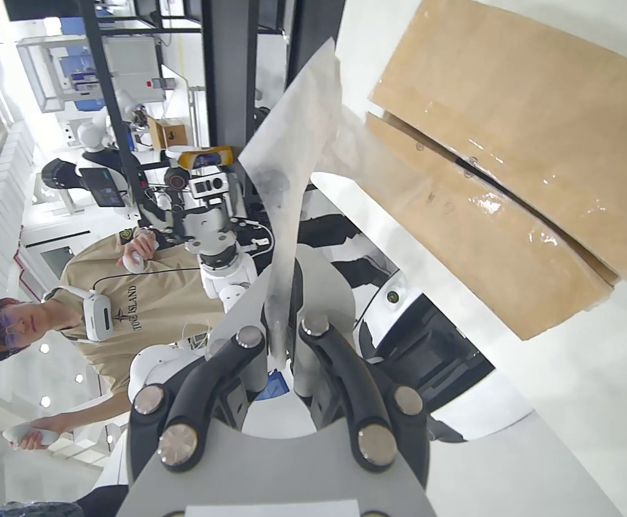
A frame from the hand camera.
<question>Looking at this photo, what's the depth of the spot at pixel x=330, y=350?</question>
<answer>It's roughly 78 millimeters from the lens.</answer>
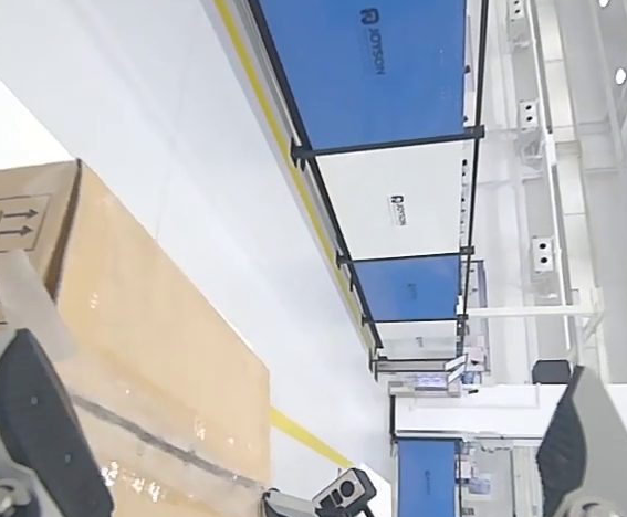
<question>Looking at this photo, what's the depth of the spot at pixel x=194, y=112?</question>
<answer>It's roughly 2165 millimeters from the lens.</answer>
